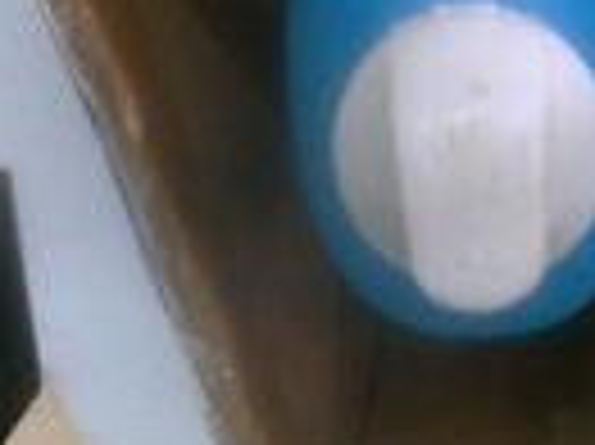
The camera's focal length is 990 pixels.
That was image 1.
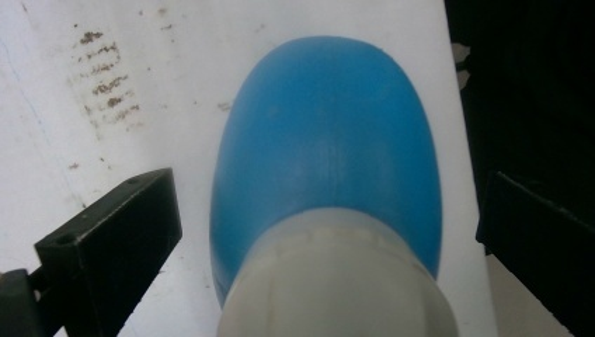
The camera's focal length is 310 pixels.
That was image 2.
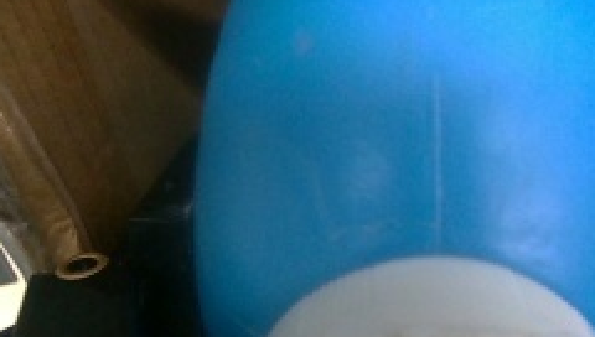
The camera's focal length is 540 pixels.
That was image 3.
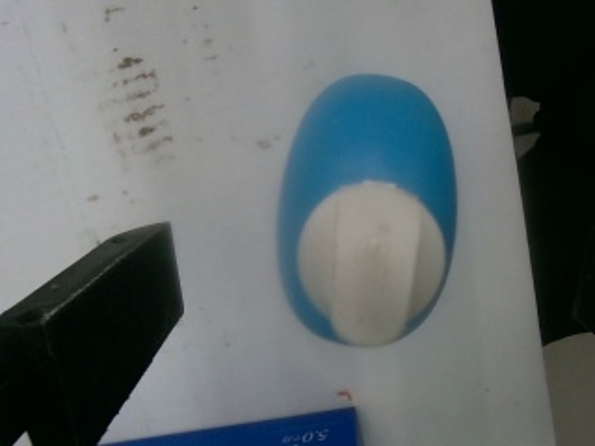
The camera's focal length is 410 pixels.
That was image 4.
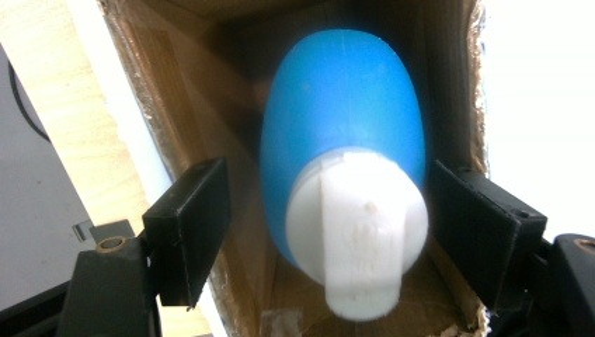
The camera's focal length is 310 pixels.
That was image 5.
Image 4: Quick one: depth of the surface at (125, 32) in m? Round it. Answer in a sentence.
That's 0.28 m.
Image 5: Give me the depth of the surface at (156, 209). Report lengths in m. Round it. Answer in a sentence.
It's roughly 0.07 m from the lens.
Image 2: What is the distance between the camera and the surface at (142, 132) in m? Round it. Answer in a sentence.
It's 0.22 m away.
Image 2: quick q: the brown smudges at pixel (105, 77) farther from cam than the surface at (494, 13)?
no
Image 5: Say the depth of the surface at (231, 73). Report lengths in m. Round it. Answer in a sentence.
It's about 0.19 m away.
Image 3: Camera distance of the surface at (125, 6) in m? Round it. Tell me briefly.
Roughly 0.10 m from the viewpoint.
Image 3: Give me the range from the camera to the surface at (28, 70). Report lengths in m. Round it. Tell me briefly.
Around 0.07 m.
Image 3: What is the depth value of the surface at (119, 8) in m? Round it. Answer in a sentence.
It's 0.10 m away.
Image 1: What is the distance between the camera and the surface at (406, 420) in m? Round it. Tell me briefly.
0.21 m or so.
